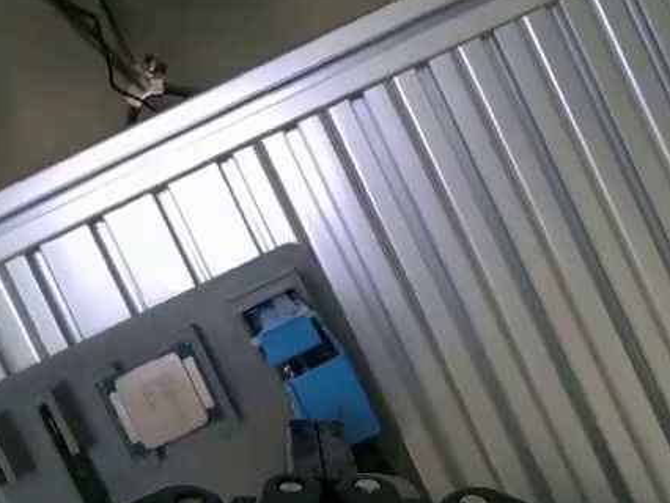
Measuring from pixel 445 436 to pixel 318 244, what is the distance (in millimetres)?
127

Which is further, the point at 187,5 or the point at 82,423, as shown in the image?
the point at 187,5

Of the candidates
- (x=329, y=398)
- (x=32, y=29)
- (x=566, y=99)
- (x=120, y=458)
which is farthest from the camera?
(x=32, y=29)

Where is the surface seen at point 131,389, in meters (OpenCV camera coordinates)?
(-0.105, 0.071, 0.310)

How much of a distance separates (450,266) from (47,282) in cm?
22.2

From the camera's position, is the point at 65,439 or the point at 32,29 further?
the point at 32,29

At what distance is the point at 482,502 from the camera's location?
10.4cm

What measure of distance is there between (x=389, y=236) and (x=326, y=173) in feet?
0.16

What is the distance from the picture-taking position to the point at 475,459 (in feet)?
1.15

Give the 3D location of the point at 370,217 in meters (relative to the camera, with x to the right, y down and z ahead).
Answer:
(0.019, -0.019, 0.344)

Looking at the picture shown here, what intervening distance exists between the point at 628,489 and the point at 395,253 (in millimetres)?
185

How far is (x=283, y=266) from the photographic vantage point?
1.092ft

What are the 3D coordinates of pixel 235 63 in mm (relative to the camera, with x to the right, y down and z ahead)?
(-186, -350, 1139)

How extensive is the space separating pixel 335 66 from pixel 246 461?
22.2cm

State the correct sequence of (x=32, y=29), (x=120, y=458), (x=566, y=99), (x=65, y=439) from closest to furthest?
(x=65, y=439)
(x=120, y=458)
(x=566, y=99)
(x=32, y=29)

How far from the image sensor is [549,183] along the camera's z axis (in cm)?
35.5

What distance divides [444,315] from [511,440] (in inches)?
3.13

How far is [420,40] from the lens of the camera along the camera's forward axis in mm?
345

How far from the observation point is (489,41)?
0.35m

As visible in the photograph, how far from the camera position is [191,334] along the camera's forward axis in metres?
0.32

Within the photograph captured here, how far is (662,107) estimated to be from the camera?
0.36 m

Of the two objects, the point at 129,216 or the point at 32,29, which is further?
the point at 32,29

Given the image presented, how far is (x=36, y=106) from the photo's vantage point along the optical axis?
1109mm
